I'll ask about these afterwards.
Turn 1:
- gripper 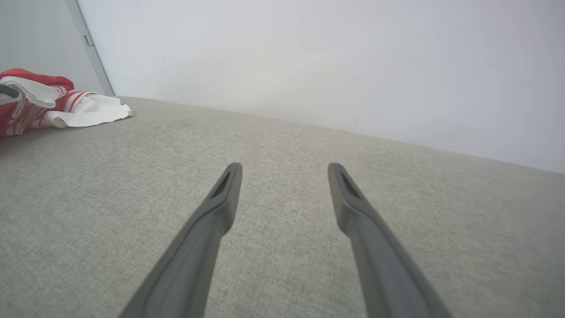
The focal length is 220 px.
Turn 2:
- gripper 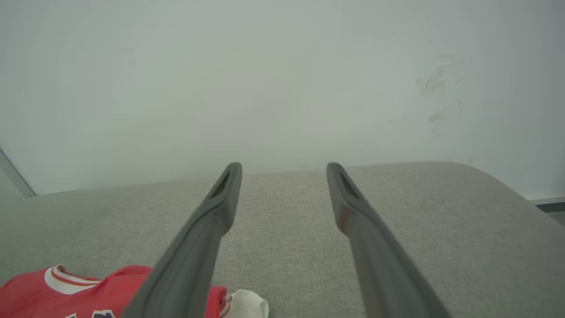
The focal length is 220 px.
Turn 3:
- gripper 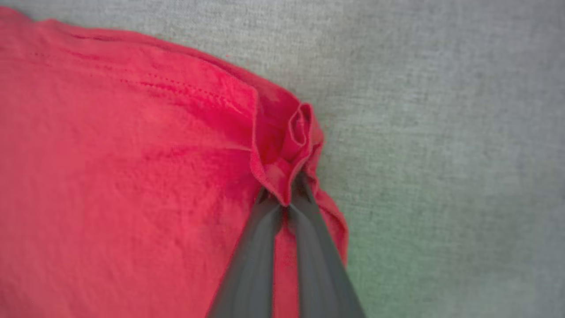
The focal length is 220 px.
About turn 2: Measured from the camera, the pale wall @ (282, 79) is 54 cm away.
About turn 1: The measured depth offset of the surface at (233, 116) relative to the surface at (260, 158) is 13 cm.
